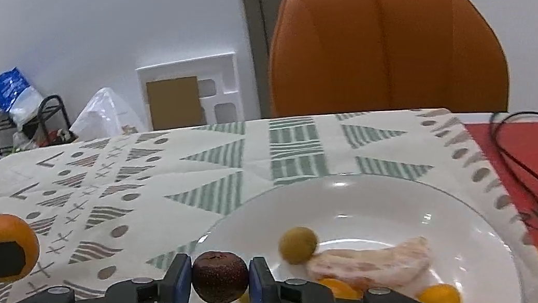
<question>Relative to the small dark brown fruit at x=218, y=274, does the yellow-green fruit at x=299, y=242 belong to the background or the foreground of the shot?</question>
<answer>the background</answer>
<question>In image coordinates where x increases rightward, what sign, negative or positive, does the horizontal displacement from the small yellow fruit at x=443, y=295 to the yellow-green fruit at x=299, y=242 have?</question>
<answer>negative</answer>
<question>If the screen darkens row by row starting at the bottom, which of the yellow-green fruit at x=299, y=242 or the small yellow fruit at x=443, y=295 goes dark first?</question>
<answer>the small yellow fruit</answer>
<question>In the camera image, which way should you not move to go from the yellow-green fruit at x=299, y=242 toward the small yellow fruit at x=443, y=295, right or left?</question>
<answer>left</answer>
<question>If a photographer sorted just the small dark brown fruit at x=218, y=274 and the small yellow fruit at x=443, y=295 into near and far layers, would the small yellow fruit at x=443, y=295 go in the foreground or the background?</question>
<answer>the background</answer>
